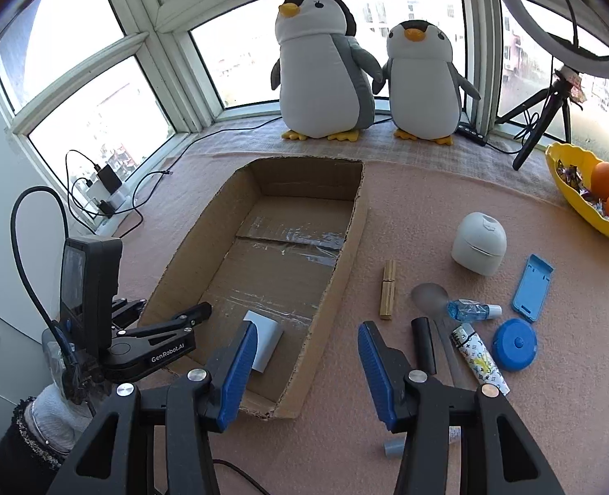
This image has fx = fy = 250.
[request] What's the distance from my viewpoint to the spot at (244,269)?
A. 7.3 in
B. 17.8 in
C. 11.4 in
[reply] C. 11.4 in
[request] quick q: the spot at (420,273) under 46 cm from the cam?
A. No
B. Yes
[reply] B. Yes
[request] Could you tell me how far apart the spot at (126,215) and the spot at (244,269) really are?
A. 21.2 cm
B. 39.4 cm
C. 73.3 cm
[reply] B. 39.4 cm
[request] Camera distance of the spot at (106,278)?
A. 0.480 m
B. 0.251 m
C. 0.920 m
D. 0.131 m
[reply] D. 0.131 m
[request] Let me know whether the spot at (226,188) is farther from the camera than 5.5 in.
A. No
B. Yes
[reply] B. Yes
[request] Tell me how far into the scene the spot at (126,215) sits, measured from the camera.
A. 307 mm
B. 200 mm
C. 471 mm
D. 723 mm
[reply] C. 471 mm
